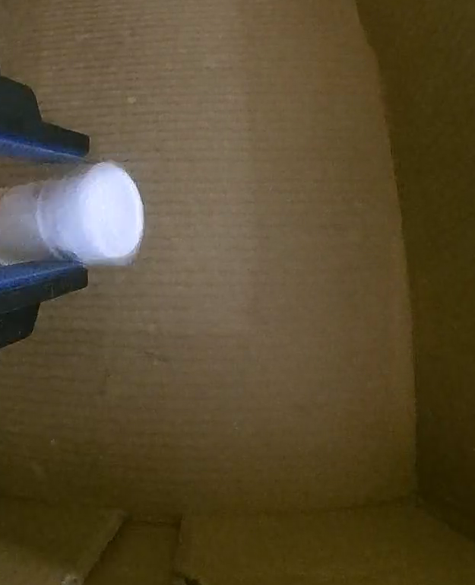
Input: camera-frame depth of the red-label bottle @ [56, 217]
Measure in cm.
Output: It's about 11.0 cm away.
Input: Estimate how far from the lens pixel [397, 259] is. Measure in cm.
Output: Close to 15.8 cm.
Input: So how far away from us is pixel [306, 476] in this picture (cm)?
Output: Its depth is about 14.6 cm.
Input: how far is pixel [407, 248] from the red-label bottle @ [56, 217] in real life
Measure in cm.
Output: Looks like 11.4 cm.
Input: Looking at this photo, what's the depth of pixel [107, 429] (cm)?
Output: Close to 14.4 cm.
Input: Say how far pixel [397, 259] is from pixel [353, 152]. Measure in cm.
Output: About 4.3 cm, straight-line.
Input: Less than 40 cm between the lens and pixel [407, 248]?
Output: Yes.
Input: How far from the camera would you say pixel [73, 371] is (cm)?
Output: Its depth is about 14.6 cm.
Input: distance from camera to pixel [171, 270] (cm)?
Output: Depth: 15.4 cm.
